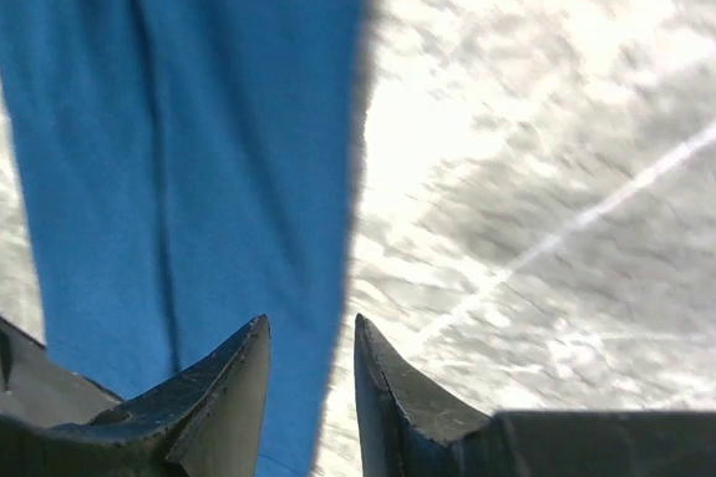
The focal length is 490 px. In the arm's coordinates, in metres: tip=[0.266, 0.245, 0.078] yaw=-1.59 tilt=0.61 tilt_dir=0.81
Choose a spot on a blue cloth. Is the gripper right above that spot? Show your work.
Blue cloth: at (177, 102)
Going straight down, the gripper lands at: (391, 245)
Offset right in the image ≈ -0.098 m
Offset up in the image ≈ 0.052 m
Image right, in the arm's axes = (cos(yaw), sin(yaw)) = (cos(-1.59), sin(-1.59)) = (-0.019, -1.000)
Image up, in the arm's axes = (-sin(yaw), cos(yaw)) = (1.000, -0.019)
Move = offset right * image right + offset up * image up = -0.098 * (-0.019, -1.000) + 0.052 * (1.000, -0.019) = (0.054, 0.097) m
Goal = tip + move = (0.266, 0.245) + (0.054, 0.097) = (0.320, 0.342) m
Distance to move = sqrt(0.054^2 + 0.097^2) = 0.111 m
Lined up (within 0.02 m)? 0.111 >= 0.02, so no
